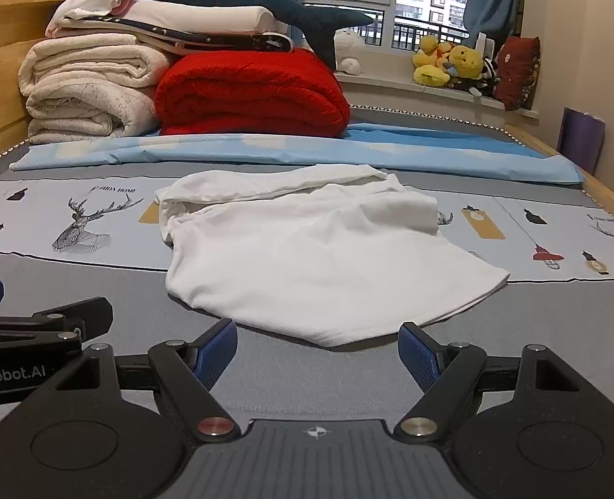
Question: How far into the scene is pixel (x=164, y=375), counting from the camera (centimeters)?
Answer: About 7.4 cm

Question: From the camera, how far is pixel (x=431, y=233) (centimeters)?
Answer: About 56.6 cm

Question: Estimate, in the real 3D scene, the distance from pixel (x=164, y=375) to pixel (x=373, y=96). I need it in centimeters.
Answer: About 148.5 cm

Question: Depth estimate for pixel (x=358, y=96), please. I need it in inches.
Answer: About 53.4 in

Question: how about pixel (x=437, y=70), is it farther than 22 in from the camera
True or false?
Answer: True

